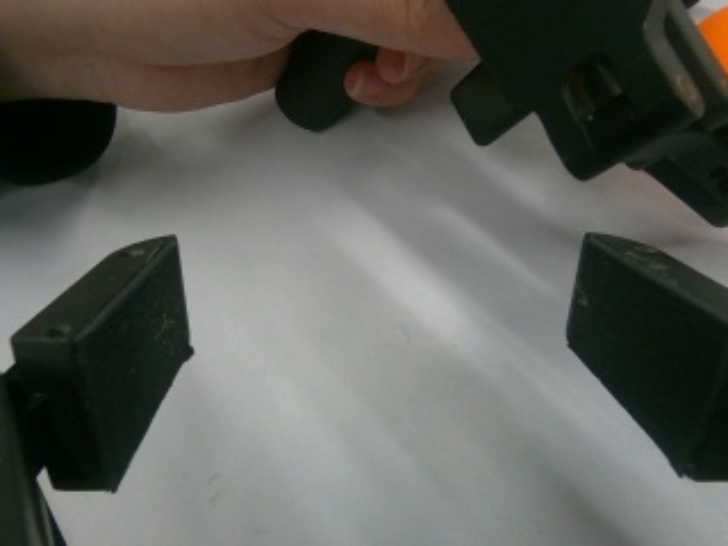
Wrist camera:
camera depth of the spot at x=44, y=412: 6.7 centimetres
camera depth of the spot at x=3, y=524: 4.6 centimetres
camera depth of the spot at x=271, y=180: 17.6 centimetres
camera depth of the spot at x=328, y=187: 17.0 centimetres
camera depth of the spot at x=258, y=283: 15.7 centimetres
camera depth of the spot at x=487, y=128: 13.7 centimetres
